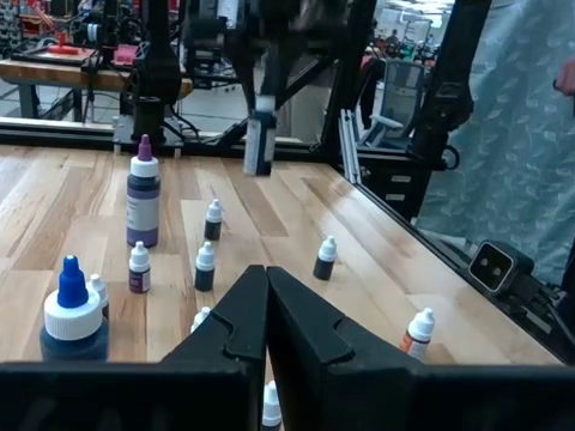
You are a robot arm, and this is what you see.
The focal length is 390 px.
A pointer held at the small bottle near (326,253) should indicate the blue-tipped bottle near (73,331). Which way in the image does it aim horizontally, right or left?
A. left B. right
A
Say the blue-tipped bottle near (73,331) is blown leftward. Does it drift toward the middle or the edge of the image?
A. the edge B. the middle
A
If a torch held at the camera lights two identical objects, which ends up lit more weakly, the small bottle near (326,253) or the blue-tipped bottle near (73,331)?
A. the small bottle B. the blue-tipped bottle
A
